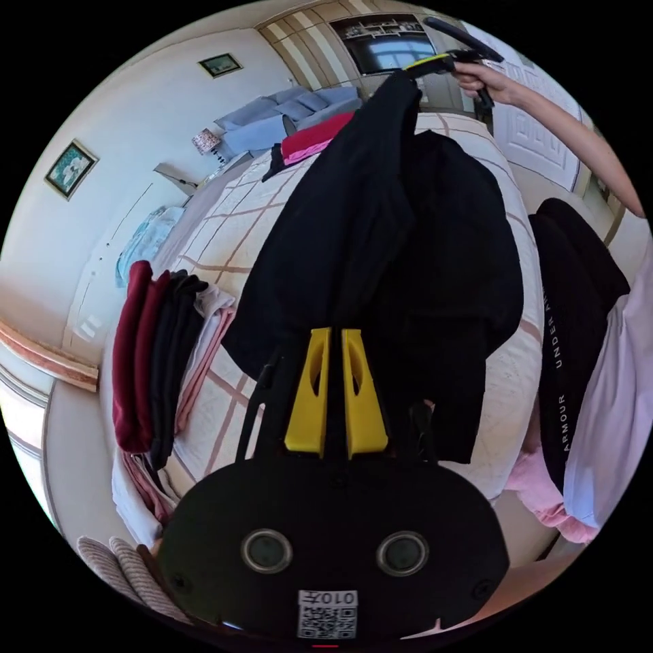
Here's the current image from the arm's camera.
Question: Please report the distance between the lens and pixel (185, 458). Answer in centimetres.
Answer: 23

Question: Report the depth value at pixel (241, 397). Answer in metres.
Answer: 0.23

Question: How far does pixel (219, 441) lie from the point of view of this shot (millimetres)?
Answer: 217

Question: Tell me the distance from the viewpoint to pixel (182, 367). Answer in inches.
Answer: 9

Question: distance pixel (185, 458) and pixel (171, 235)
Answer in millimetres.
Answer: 1373

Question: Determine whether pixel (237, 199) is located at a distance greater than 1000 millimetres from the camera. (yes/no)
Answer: No

